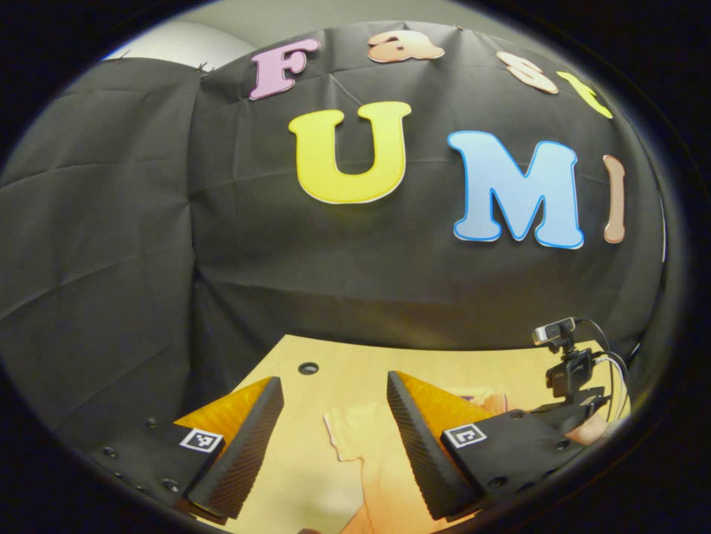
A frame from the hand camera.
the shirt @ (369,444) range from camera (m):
0.336
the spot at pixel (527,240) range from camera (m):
0.527
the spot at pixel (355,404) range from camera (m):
0.455
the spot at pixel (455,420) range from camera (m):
0.078
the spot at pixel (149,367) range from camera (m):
0.542
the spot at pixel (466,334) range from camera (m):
0.630
